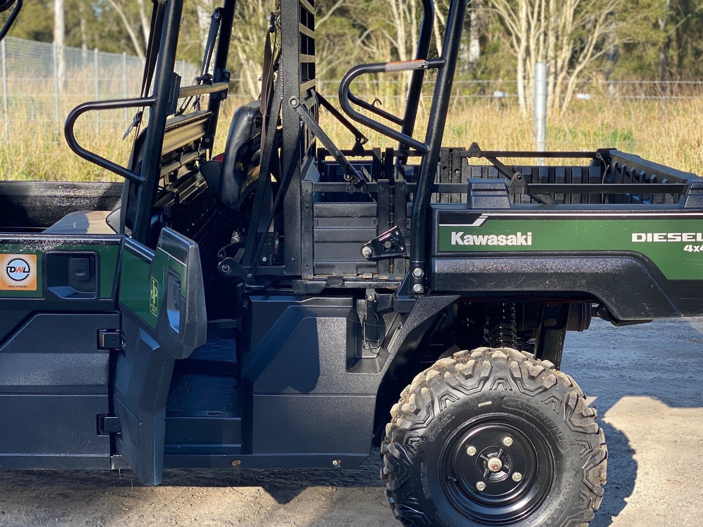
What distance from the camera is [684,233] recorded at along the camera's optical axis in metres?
3.03

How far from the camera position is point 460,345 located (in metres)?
3.79

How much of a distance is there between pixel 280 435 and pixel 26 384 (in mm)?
850

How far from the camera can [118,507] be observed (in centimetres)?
361

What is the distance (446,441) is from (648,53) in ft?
87.4

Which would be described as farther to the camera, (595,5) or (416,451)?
(595,5)

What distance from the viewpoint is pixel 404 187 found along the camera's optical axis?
3116 millimetres

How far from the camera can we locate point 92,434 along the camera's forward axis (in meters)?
3.10

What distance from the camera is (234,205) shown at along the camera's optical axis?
132 inches

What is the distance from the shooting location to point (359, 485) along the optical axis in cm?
388

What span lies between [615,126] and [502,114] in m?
1.46

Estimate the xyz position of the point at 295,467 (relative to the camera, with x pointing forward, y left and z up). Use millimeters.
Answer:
(3210, 194, -708)

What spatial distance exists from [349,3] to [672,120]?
1659 centimetres

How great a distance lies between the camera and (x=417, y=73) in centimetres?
409

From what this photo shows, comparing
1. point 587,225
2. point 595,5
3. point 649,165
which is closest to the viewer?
point 587,225

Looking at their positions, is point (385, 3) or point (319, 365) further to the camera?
point (385, 3)

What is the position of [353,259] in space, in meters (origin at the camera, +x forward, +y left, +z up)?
(3.17, -0.01, 0.01)

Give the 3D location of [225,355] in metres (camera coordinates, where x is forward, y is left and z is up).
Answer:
(3.66, 0.50, -0.36)

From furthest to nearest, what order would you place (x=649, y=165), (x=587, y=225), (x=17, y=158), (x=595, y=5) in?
(x=595, y=5) → (x=17, y=158) → (x=649, y=165) → (x=587, y=225)

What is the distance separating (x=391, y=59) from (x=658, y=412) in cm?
1921

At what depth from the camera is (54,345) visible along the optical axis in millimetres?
3059

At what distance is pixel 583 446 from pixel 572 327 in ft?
2.64

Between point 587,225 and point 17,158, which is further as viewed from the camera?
point 17,158
